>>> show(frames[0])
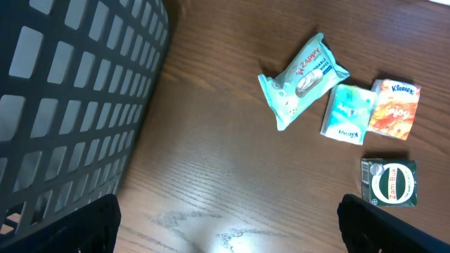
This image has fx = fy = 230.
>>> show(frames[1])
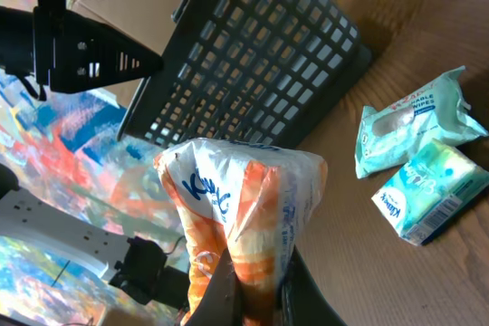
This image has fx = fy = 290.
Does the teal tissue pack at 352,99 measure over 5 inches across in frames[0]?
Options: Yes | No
No
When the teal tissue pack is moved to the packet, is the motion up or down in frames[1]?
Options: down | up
up
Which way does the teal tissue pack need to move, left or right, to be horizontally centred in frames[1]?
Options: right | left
left
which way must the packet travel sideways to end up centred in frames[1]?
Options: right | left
left
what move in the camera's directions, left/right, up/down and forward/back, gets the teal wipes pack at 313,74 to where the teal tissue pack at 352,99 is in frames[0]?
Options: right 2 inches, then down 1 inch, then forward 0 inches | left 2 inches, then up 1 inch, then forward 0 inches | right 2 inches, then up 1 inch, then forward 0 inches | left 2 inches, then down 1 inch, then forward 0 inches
right 2 inches, then down 1 inch, then forward 0 inches
